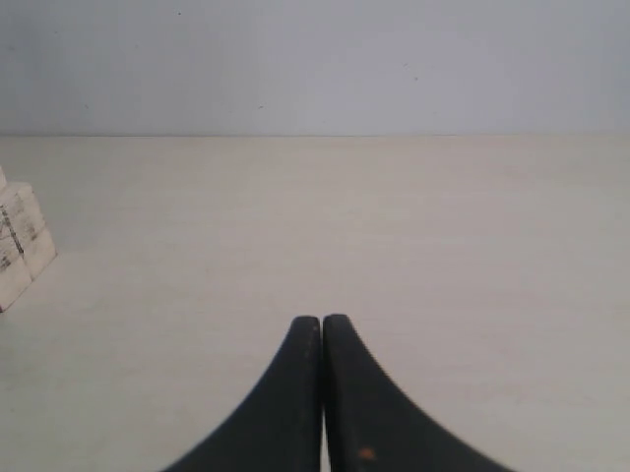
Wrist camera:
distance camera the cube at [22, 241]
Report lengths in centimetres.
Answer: Somewhere near 40.6 centimetres.
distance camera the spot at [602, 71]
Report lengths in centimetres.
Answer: Somewhere near 62.6 centimetres.
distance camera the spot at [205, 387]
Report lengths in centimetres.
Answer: Somewhere near 32.7 centimetres.
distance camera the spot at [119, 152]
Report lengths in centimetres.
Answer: Somewhere near 63.1 centimetres.
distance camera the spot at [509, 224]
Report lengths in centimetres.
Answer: Somewhere near 48.6 centimetres.
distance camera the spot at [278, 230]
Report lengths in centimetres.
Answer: Somewhere near 48.1 centimetres.
